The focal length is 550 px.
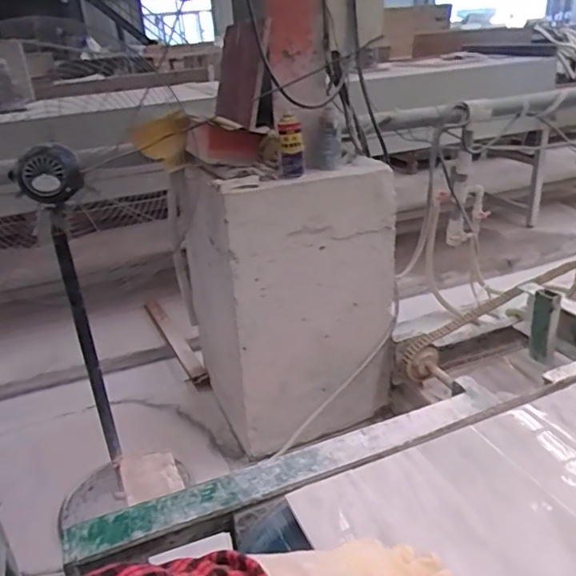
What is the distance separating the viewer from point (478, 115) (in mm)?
2147

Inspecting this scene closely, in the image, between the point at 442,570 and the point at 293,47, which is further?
the point at 293,47

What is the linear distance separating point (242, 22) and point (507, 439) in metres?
1.345

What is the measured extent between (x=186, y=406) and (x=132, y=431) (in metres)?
0.215

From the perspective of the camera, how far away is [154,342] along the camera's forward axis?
2.507 m

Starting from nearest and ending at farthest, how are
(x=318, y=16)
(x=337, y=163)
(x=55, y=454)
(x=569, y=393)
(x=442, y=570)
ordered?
(x=442, y=570), (x=569, y=393), (x=318, y=16), (x=337, y=163), (x=55, y=454)

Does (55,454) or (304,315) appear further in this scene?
(55,454)

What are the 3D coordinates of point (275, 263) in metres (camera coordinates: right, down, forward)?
(-0.035, -0.069, 1.542)

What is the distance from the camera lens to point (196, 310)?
1.949 meters

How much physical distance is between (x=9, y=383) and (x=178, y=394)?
0.765 m

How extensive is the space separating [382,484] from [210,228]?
105.5 centimetres

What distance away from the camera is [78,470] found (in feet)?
6.118

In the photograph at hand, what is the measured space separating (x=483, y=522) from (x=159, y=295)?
7.397 ft

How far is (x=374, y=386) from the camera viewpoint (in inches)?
72.62

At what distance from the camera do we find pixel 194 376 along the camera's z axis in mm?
2190

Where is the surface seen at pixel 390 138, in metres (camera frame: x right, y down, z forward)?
(0.476, -0.696, 2.552)

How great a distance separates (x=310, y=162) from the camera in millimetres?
1639

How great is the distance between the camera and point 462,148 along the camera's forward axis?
2.205 meters

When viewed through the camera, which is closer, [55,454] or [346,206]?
[346,206]

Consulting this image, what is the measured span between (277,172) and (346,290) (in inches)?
16.14

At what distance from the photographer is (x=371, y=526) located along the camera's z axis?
65.7 centimetres

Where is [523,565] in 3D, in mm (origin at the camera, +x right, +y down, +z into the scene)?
(261, 307, 607)

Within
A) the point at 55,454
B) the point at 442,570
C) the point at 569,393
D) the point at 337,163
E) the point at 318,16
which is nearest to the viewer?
the point at 442,570
